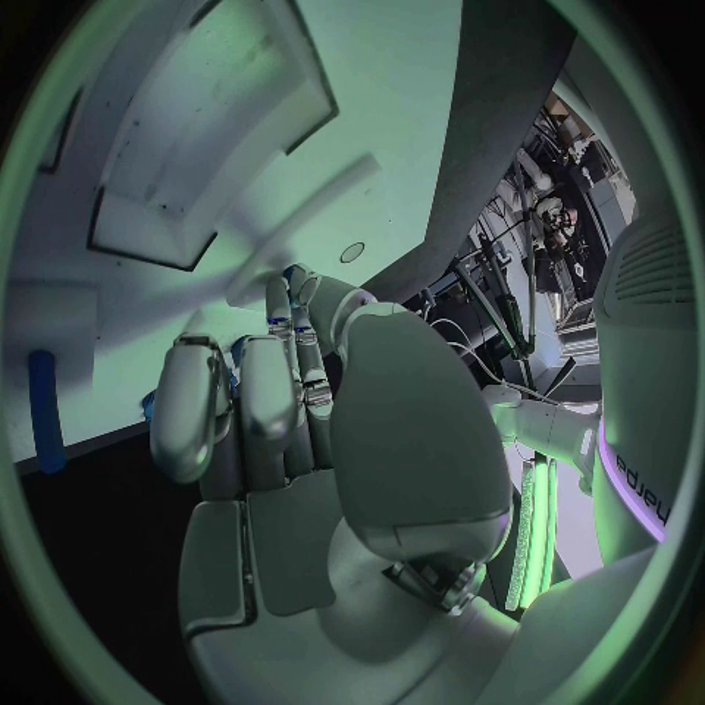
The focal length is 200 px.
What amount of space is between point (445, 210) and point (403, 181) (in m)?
0.114

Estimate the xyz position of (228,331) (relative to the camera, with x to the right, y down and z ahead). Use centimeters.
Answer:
(-9.8, -1.3, 14.7)

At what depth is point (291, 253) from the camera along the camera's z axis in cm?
11.2

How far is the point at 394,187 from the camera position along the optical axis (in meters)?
0.114

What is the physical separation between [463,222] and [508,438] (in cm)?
40.7

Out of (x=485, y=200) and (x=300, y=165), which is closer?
(x=300, y=165)

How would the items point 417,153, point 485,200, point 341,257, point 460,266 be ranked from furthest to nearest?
point 460,266, point 485,200, point 341,257, point 417,153

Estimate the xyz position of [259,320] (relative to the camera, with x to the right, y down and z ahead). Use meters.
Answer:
(-0.078, -0.022, 0.165)

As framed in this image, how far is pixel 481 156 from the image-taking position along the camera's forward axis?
11.9 centimetres

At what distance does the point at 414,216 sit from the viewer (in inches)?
6.48

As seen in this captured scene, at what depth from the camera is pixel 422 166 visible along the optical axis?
107 mm

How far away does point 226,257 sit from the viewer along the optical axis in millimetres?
89

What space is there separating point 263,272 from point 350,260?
79 millimetres

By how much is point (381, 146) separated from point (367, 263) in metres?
0.116

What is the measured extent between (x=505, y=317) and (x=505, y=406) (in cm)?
36.2

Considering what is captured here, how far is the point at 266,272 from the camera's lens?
0.113 metres

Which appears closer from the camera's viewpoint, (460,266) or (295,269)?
(295,269)

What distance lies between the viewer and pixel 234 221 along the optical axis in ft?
0.242

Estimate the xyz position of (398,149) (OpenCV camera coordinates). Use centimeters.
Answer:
(2.9, -9.0, 8.5)

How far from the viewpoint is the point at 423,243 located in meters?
0.248

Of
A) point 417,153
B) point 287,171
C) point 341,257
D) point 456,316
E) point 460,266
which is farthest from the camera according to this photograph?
point 456,316

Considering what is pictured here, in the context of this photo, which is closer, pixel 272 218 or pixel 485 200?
pixel 272 218

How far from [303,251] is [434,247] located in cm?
25.0
